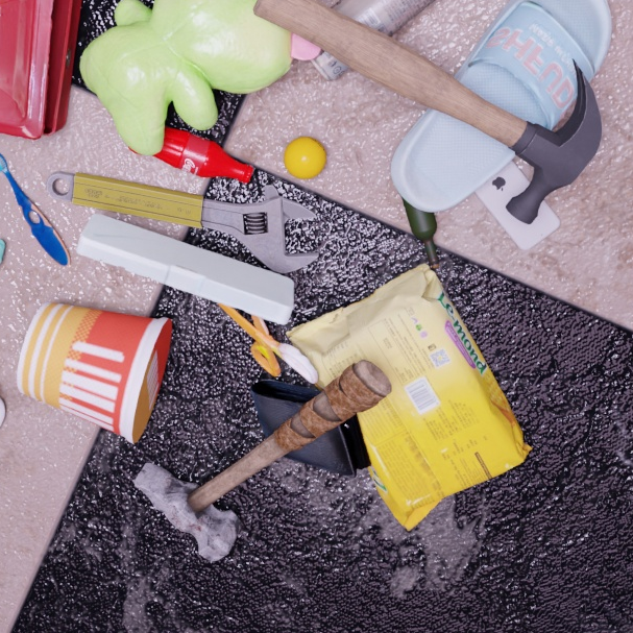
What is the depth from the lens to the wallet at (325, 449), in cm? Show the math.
Opposite edges: (254, 408), (364, 445)
Actual size parallel to the image plane: about 11.5 cm
Size in the image = sqrt((364 - 254)^2 + (445 - 408)^2) = 116 px
Focal length: about 960 px
Depth = focal length * actual size / size in the image = 960 * 11.5 / 116 = 95.2 cm
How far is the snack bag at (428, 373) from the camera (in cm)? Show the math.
Opposite edges: (359, 301), (469, 488)
Actual size parallel to the image plane: about 21.4 cm
Size in the image = sqrt((469 - 359)^2 + (488 - 301)^2) = 217 px
Depth = focal length * actual size / size in the image = 960 * 21.4 / 217 = 94.7 cm
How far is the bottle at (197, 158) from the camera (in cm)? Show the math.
Opposite edges: (163, 141), (252, 175)
Actual size parallel to the image plane: about 9.1 cm
Size in the image = sqrt((252 - 163)^2 + (175 - 141)^2) = 95 px
Depth = focal length * actual size / size in the image = 960 * 9.1 / 95 = 92.0 cm
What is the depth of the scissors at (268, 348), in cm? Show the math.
Opposite edges: (219, 304), (315, 383)
Actual size parallel to the image plane: about 12.0 cm
Size in the image = sqrt((315 - 219)^2 + (383 - 304)^2) = 124 px
Depth = focal length * actual size / size in the image = 960 * 12.0 / 124 = 92.9 cm
